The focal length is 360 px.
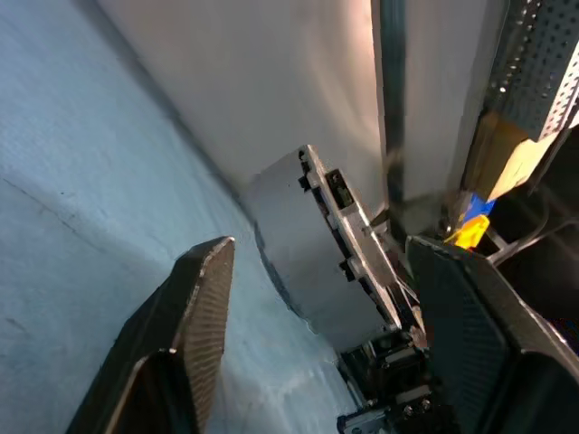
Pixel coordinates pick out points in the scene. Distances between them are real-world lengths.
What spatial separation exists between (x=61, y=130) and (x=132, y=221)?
0.205ft

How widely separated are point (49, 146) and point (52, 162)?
0.010 m

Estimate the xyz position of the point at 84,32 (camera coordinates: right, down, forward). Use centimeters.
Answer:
(-19.4, -17.7, 33.3)

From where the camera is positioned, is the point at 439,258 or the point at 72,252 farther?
the point at 72,252

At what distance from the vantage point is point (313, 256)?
0.111 metres

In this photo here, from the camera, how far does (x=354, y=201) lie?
0.398 feet

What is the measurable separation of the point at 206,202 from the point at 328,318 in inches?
14.73

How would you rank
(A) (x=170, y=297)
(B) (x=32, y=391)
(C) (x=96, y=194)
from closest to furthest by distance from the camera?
1. (A) (x=170, y=297)
2. (B) (x=32, y=391)
3. (C) (x=96, y=194)

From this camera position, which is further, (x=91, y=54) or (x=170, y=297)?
(x=91, y=54)

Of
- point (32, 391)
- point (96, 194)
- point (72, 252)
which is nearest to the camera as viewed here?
point (32, 391)

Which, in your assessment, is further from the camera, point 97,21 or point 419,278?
point 97,21

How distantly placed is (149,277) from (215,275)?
13.1 cm

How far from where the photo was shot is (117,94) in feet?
1.080

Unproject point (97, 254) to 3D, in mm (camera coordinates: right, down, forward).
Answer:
(-87, 16, 161)

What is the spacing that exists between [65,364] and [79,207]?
82mm

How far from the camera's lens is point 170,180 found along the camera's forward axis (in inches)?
14.03

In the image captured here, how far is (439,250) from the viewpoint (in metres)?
0.086

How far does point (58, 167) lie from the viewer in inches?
6.61

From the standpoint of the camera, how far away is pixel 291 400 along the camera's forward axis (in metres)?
0.345

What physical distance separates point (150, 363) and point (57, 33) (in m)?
0.300

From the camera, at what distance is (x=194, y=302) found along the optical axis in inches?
2.74

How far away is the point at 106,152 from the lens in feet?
0.771

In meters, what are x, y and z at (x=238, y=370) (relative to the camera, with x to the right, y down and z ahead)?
(-0.037, 0.109, 0.256)
